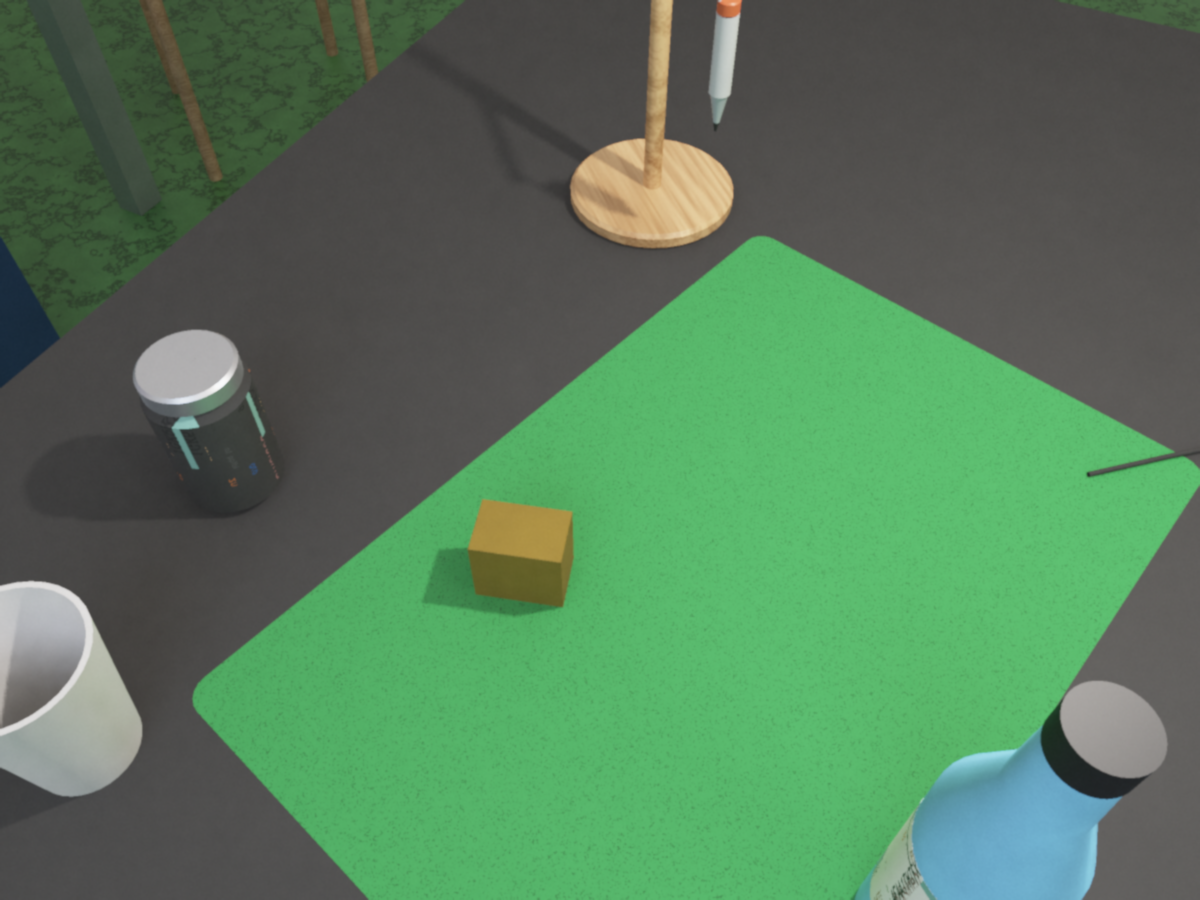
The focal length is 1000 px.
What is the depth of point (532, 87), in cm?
92.5
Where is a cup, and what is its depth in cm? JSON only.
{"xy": [83, 712], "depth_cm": 45.9}
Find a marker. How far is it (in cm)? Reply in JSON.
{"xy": [723, 55], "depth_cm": 62.7}
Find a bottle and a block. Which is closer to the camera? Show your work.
Bottle: at (1025, 807), depth ≈ 32.3 cm
Block: at (522, 552), depth ≈ 54.7 cm
Comparison: 32.3 < 54.7
Closer to the camera: bottle
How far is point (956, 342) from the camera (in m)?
0.719
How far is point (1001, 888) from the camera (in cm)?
34.3
